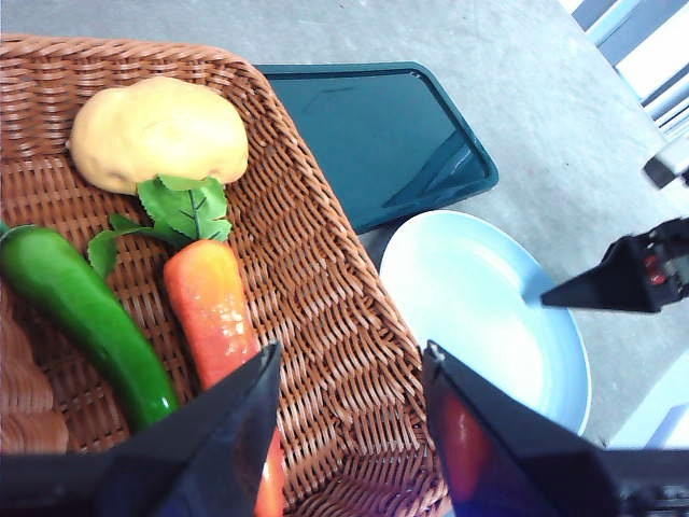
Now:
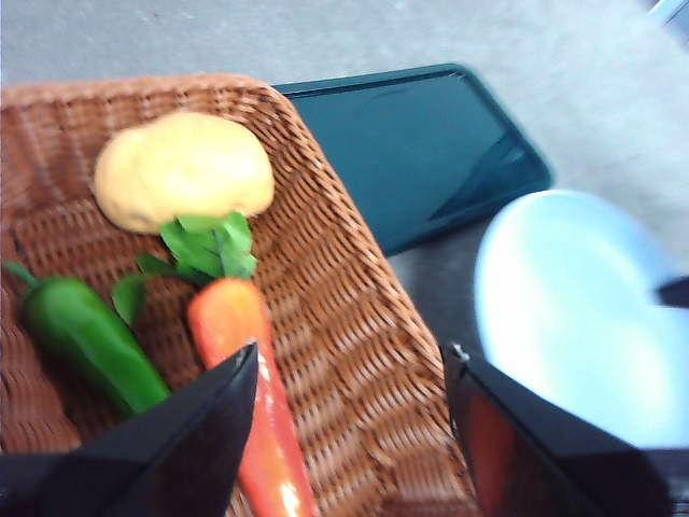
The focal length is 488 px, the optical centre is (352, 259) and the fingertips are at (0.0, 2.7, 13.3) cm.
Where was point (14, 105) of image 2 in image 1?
out of view
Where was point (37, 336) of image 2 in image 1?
[11, 283]
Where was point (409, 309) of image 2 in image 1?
[375, 277]
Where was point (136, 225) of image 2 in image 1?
[111, 183]
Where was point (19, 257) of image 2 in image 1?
out of view
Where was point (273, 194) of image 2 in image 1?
[247, 165]
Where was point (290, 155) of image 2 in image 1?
[264, 130]
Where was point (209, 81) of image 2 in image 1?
[188, 50]
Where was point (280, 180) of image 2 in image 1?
[253, 153]
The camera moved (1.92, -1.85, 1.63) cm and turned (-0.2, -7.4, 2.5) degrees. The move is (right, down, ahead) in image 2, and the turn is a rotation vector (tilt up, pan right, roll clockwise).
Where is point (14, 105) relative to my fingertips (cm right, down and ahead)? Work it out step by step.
In image 1: out of view, so can't triangulate
Estimated depth ≈ 23.8 cm
Right of the camera = (x - centre x) * depth / focal length = (14 - 352) * 23.8 / 488 = -16.5 cm
Down from the camera = (y - centre y) * depth / focal length = (105 - 259) * 23.8 / 488 = -7.5 cm
Offset = (right, down, depth) - fingertips = (-16.5, -7.5, 23.8) - (0.0, 2.7, 13.3) = (-16.5, -10.2, 10.5) cm
If I closed now, would that point be between the fingertips? no
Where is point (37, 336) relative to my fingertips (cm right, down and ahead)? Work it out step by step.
In image 1: (11, 283)
Lens distortion: small
With the camera's turn undone = (11, 283) rotated by (0.2, 7.4, -2.5) degrees = (99, 292)
Shift in x = 99 - 37 = 62 px
Pixels from centre = 99 - 352 = -253 px
Depth = (focal length * move right - pixels from centre * move ahead) / shift = (488 * 1.92 - (-253) * 1.63) / 62 = (936.96 - (-412.39)) / 62 = 1349.35 / 62 = 21.8 cm
Right of the camera = (x - centre x) * depth / focal length = (37 - 352) * 21.8 / 488 = -14.1 cm
Down from the camera = (y - centre y) * depth / focal length = (336 - 259) * 21.8 / 488 = 3.4 cm
Offset = (right, down, depth) - fingertips = (-14.1, 3.4, 21.8) - (0.0, 2.7, 13.3) = (-14.1, 0.7, 8.5) cm
If I closed now, would that point be between the fingertips? no
